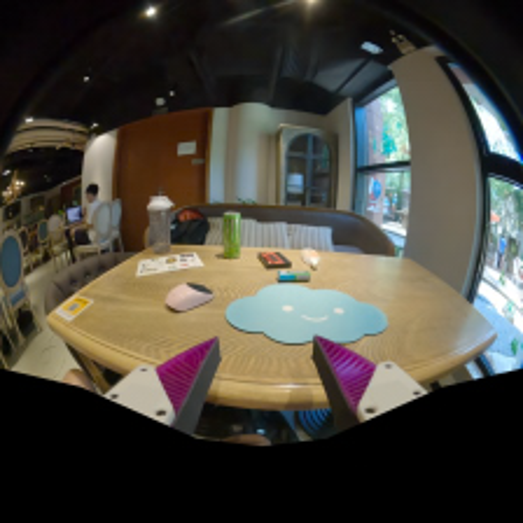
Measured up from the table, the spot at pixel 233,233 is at 8.5 cm.
